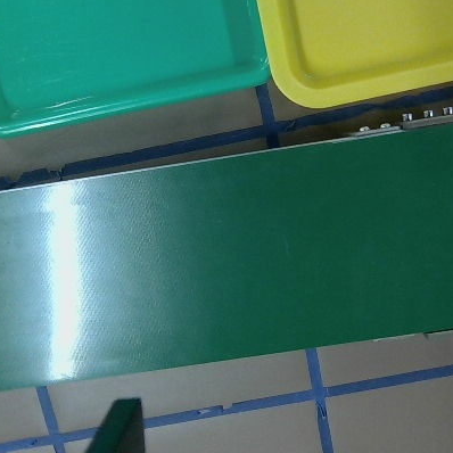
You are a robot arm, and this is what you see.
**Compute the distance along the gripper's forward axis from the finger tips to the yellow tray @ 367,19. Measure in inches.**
The yellow tray @ 367,19 is 11.1 in ahead.

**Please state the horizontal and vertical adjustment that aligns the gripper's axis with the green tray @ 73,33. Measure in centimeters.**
Aligning the claw with the green tray @ 73,33 in the end effector's frame takes 16.4 cm to the left and 17.4 cm up.

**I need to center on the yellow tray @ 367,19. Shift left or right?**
Confirmed: right.

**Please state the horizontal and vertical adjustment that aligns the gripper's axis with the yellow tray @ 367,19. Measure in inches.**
It's 2.8 in to the right and 7.2 in up.

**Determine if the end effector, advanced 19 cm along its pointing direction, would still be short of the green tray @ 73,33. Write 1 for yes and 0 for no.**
1

